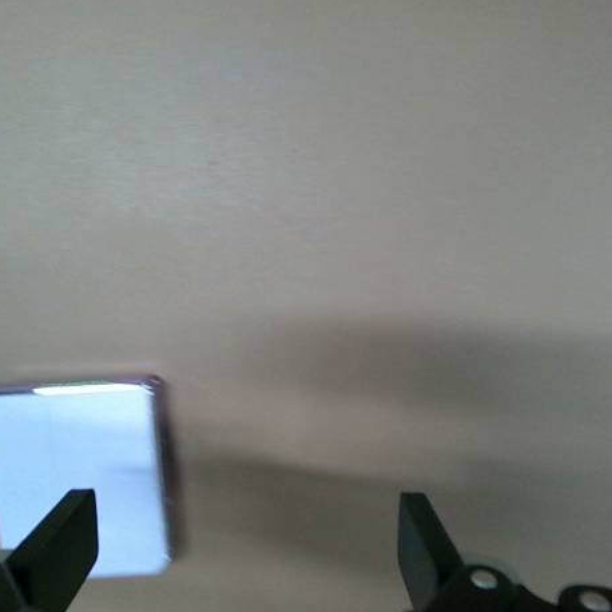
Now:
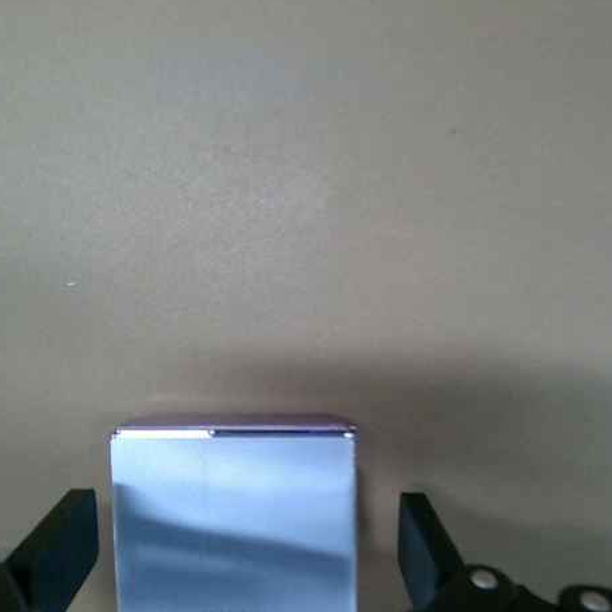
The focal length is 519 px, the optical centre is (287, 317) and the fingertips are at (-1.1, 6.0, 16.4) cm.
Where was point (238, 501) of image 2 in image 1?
[74, 450]
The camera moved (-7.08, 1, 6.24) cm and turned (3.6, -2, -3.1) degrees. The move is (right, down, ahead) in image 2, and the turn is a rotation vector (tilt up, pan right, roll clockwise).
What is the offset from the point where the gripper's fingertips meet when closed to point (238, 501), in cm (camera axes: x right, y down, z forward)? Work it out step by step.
Match in image 1: (74, 450)
Lens distortion: small
With the camera's turn undone = (74, 450) rotated by (-3.6, 2, 3.1) degrees = (84, 472)
Parallax in x = 84 − 238 = -154 px
Pixels from centre = 84 − 287 = -203 px
Depth = (focal length × move right − pixels from centre × move ahead) ÷ parallax = (519 × (-7.08) − (-203) × 6.24) ÷ (-154) = (-3674.52 − (-1266.72)) ÷ (-154) = -2407.8 ÷ (-154) = 15.6 cm
Right of the camera = (x − centre x) × depth ÷ focal length = (238 − 287) × 15.6 ÷ 519 = -1.5 cm
Down from the camera = (y − centre y) × depth ÷ focal length = (501 − 317) × 15.6 ÷ 519 = 5.5 cm
Offset = (right, down, depth) − fingertips = (-1.5, 5.5, 15.6) − (-1.1, 6.0, 16.4) = (-0.4, -0.5, -0.8) cm
If I closed now, would that point be between the fingertips? yes
